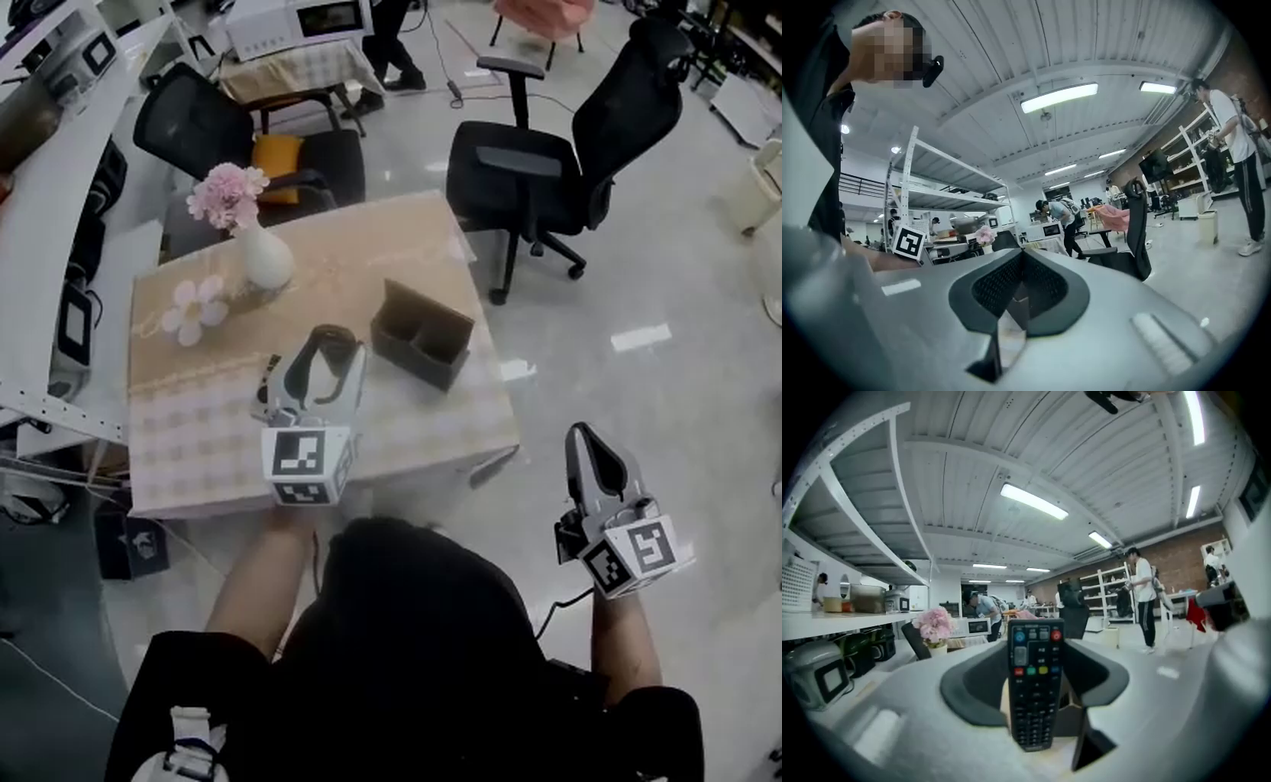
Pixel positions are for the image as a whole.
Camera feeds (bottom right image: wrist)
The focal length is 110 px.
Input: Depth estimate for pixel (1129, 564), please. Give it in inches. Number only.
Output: 136.0
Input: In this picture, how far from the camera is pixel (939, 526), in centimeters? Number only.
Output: 206.5
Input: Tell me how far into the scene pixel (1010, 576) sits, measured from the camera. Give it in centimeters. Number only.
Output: 515.0
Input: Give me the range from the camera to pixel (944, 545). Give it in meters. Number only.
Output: 2.844
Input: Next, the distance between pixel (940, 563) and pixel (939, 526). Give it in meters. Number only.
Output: 1.989
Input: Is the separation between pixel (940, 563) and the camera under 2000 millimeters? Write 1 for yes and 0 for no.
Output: 0
